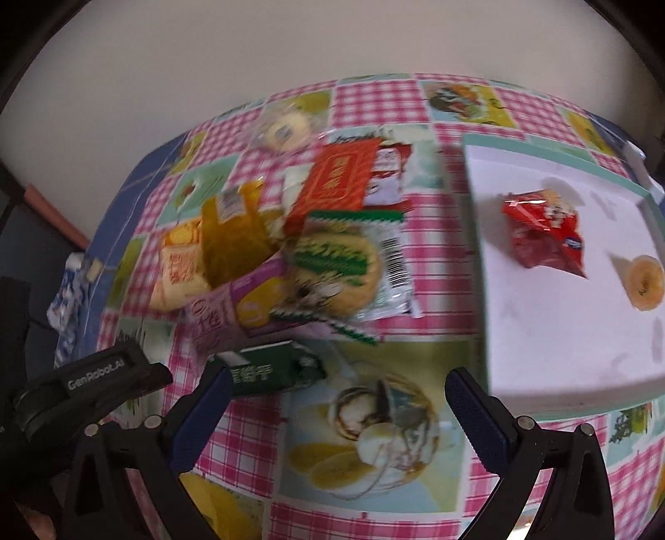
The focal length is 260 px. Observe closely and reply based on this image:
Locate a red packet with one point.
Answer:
(339,179)

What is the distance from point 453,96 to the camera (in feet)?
0.80

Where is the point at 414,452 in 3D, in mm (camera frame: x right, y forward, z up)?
(45, 123, -93)

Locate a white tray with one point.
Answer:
(553,399)

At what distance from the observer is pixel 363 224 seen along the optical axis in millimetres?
143

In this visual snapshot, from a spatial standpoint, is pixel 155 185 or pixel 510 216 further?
pixel 155 185

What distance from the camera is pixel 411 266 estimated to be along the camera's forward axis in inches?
6.74

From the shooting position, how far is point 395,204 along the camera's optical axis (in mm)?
172

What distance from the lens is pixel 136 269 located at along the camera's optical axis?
0.25 m

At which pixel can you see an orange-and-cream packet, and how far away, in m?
(179, 266), 0.180 m

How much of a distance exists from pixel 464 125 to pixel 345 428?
31.9 cm

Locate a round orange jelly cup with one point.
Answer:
[644,283]

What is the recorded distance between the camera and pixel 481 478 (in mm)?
104

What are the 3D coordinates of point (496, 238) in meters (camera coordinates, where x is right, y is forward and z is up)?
(0.118, 0.161, 0.040)

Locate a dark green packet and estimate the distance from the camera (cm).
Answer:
[266, 370], 12.1 cm

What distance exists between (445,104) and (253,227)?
284 millimetres

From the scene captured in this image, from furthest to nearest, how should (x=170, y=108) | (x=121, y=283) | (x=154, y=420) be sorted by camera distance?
(x=170, y=108) → (x=121, y=283) → (x=154, y=420)

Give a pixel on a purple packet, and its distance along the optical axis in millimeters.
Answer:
(233, 308), 147 millimeters

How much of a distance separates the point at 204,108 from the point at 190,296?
1.480ft

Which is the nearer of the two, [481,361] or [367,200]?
[481,361]

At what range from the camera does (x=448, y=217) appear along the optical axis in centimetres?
18.0

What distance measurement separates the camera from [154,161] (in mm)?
410

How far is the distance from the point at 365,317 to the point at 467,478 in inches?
4.68
